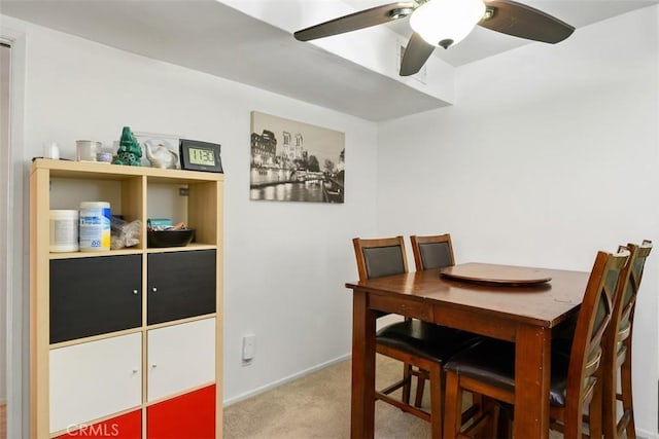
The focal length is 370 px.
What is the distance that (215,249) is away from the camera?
1813 mm

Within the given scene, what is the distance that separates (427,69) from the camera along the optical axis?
8.57ft

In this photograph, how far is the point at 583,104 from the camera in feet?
7.43

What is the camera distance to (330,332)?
304cm

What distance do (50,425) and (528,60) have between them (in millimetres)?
3207

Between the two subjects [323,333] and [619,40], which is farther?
[323,333]

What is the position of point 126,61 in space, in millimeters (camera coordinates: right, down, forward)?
(-1066, -831, 1934)

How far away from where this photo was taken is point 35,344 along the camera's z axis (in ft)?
4.49

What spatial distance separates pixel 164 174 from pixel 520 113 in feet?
7.51

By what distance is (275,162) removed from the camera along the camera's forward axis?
2.59 metres

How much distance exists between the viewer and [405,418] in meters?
2.21

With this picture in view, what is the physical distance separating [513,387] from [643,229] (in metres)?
1.40

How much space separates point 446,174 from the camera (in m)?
2.94

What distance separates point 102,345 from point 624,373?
249 centimetres

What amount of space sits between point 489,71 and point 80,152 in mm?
2599

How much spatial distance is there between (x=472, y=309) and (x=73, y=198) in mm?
1840

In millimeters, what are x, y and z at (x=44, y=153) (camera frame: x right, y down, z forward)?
(-1162, -269, 1506)

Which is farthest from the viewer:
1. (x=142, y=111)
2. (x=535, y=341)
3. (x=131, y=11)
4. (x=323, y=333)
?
(x=323, y=333)

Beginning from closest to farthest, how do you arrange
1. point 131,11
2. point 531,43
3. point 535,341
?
1. point 535,341
2. point 131,11
3. point 531,43

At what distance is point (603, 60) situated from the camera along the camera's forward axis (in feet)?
7.20

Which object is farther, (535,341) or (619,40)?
(619,40)

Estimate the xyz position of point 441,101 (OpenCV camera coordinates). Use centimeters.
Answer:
(84, -89, 278)

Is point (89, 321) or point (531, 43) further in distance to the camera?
point (531, 43)
